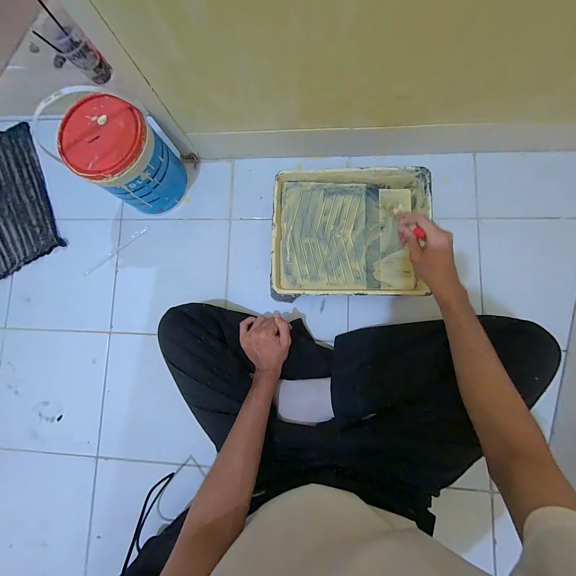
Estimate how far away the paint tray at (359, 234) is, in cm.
60.4
